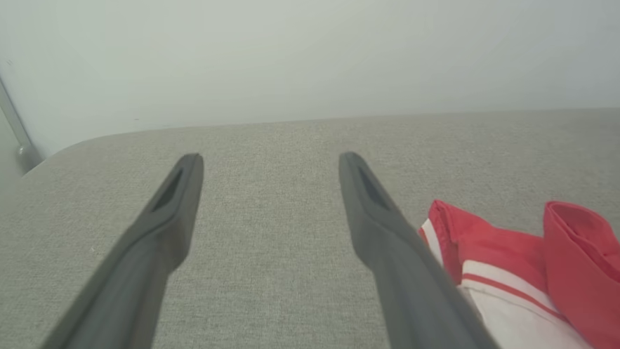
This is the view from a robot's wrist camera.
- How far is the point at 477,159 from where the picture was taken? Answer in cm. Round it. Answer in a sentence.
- The z-distance from the camera to the point at 477,159 is 37cm.
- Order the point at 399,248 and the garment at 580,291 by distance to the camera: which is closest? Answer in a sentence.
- Between the point at 399,248 and the garment at 580,291, the one that comes first in depth is the point at 399,248.
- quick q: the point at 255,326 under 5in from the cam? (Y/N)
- N
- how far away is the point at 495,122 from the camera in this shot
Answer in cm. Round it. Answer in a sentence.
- The estimated depth of the point at 495,122 from the camera is 45cm.
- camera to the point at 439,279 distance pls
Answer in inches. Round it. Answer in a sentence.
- The z-distance from the camera to the point at 439,279 is 3in.
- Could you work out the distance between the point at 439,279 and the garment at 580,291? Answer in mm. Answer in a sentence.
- The actual distance between the point at 439,279 and the garment at 580,291 is close to 171mm.
